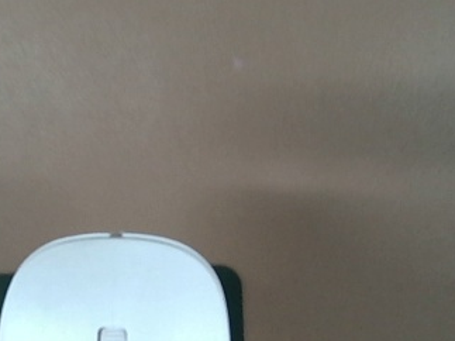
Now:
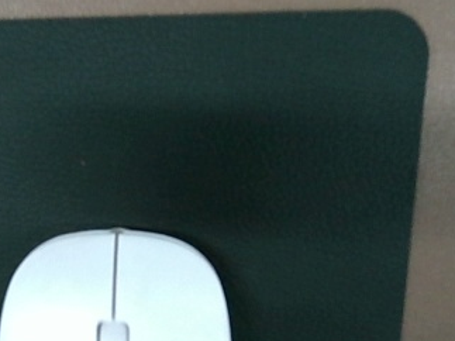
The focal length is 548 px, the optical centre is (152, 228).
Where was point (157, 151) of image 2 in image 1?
hidden
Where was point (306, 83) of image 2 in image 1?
hidden
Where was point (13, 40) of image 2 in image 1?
hidden
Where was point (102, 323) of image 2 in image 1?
moved
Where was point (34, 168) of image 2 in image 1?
hidden
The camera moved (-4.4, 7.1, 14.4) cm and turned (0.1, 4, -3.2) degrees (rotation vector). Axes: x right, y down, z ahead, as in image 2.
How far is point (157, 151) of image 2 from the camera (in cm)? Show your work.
Same point in image 1: hidden, so can't triangulate
Depth by eye ≈ 13.8 cm
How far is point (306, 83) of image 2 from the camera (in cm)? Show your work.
Same point in image 1: hidden, so can't triangulate
Depth by eye ≈ 13.2 cm
